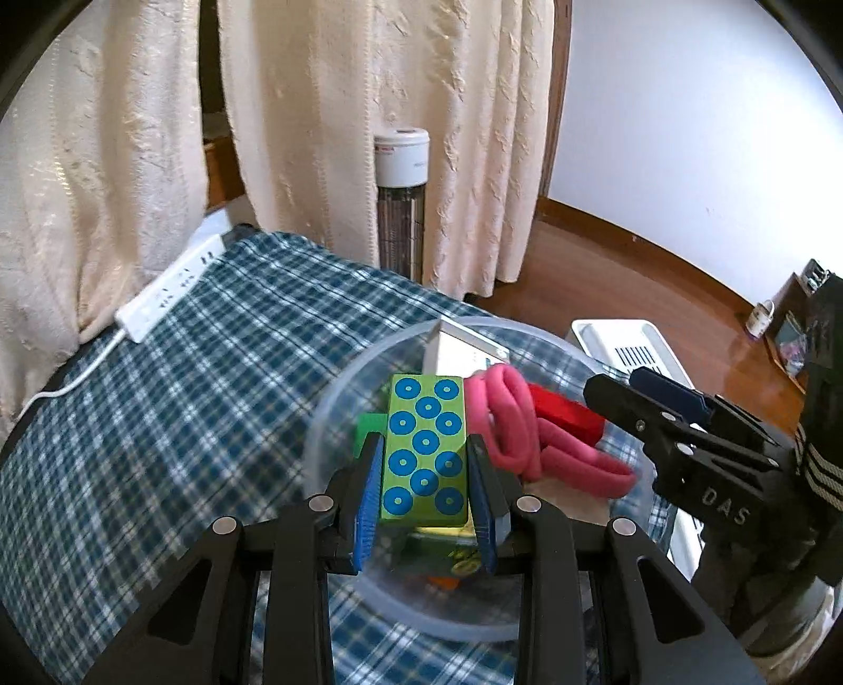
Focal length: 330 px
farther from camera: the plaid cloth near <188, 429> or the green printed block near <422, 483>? plaid cloth
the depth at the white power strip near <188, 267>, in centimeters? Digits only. 33.1
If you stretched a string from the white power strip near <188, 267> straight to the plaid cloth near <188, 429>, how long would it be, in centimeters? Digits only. 23.8
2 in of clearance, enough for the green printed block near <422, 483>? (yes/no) yes
